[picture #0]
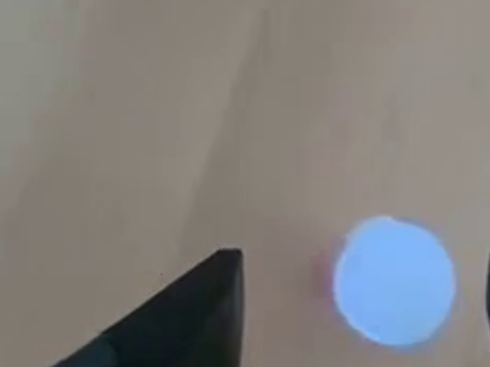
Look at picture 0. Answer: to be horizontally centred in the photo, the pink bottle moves left.
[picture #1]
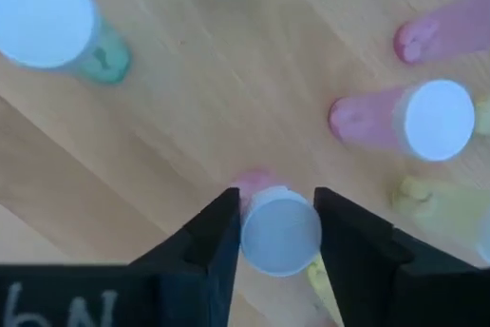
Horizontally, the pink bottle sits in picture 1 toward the right.
